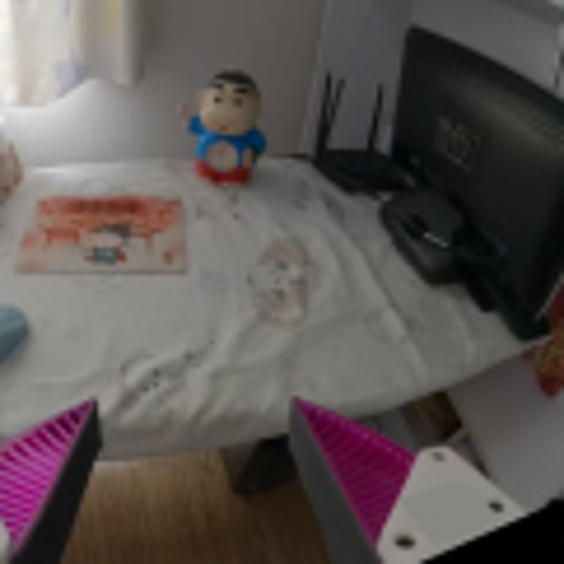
**The white-covered table at (188, 328) or the cartoon figurine at (230, 128), which one's closer?**
The white-covered table.

**What is the true 3D distance from the orange-edged mat at (104, 230) to the black monitor at (505, 160)? Use inches.**
25.4 inches.

**Which object has the greater depth, the spot at pixel (16, 524) or the orange-edged mat at (104, 230)?**
The orange-edged mat at (104, 230).

